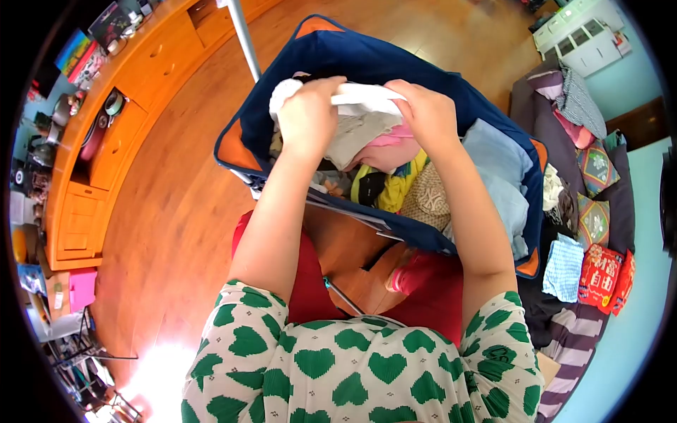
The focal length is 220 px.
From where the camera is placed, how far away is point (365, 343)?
0.802ft

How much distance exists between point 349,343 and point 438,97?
1.157 feet

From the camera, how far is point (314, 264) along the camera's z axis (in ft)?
1.474

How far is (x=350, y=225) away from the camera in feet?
3.065

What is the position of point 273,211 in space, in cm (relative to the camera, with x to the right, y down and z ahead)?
(-8.9, 0.0, 29.0)

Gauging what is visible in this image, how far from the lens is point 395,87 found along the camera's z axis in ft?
0.898

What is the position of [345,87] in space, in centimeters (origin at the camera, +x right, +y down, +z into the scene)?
(1.0, -18.9, 29.5)

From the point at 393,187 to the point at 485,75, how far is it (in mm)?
1515

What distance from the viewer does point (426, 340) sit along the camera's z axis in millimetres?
250

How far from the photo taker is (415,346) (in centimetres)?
24.0

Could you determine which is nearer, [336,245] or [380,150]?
[380,150]

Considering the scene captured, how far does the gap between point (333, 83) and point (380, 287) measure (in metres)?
0.841

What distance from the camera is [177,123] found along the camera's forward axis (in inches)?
33.40

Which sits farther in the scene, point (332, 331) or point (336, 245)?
point (336, 245)

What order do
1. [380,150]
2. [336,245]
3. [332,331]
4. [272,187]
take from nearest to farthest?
1. [332,331]
2. [272,187]
3. [380,150]
4. [336,245]

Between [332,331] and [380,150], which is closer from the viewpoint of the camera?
[332,331]

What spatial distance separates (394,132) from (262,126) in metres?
0.342

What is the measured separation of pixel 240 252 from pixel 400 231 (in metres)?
0.297

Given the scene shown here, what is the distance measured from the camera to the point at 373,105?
33.7cm

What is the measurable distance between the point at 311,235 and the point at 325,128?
63.2 cm

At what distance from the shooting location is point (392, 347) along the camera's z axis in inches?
9.50

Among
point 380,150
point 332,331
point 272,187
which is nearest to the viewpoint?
point 332,331

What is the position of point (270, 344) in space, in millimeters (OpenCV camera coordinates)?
(-83, 162, 222)
